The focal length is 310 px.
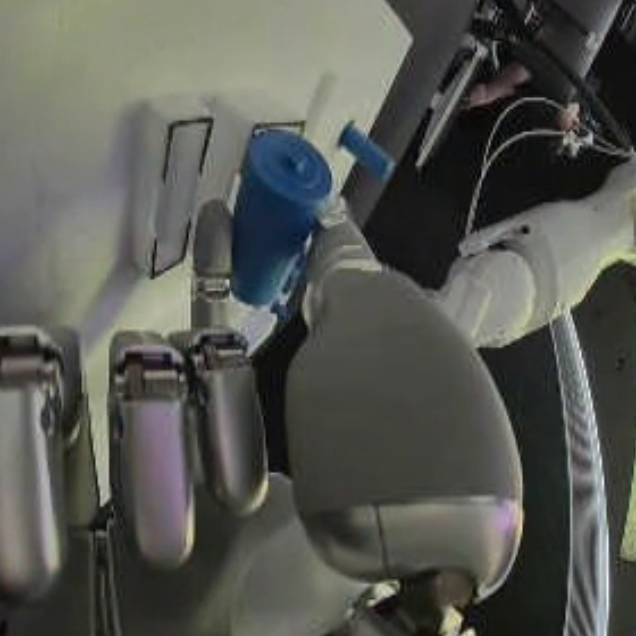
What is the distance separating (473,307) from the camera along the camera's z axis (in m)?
0.31

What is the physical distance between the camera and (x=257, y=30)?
9.9 cm

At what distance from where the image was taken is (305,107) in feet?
0.54

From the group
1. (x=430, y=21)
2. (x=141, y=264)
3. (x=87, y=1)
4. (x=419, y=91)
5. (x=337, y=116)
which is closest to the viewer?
(x=87, y=1)

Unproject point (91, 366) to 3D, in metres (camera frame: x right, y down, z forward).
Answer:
(-0.112, 0.021, 0.125)

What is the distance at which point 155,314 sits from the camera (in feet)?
0.51

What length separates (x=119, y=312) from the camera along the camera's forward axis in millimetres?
124

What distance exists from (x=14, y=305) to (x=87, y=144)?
51 mm

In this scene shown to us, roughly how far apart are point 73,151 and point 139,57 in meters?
0.03

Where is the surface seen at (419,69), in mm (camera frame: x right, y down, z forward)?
(141, -253, 340)

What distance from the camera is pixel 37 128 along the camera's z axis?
0.166 feet

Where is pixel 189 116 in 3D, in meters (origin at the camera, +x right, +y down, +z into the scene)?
(-0.039, -0.052, 0.083)

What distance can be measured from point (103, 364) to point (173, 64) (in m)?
0.12

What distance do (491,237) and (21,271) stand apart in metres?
0.41

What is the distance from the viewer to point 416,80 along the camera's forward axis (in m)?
0.36

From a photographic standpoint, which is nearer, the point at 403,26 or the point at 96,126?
the point at 96,126

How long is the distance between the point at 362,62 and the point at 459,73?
4.633 feet

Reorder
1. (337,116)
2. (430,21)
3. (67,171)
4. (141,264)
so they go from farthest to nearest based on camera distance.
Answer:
1. (430,21)
2. (337,116)
3. (141,264)
4. (67,171)

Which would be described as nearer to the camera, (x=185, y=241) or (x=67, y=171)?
(x=67, y=171)

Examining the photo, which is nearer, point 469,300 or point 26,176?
point 26,176

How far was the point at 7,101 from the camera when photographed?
39mm

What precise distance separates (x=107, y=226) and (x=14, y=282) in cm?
3.8

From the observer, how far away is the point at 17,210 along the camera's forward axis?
0.183 ft
